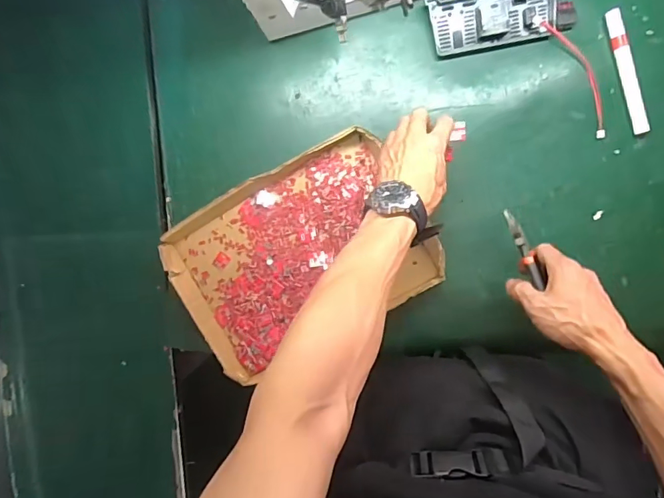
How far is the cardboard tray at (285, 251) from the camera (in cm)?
63.3
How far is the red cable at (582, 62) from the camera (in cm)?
57.3
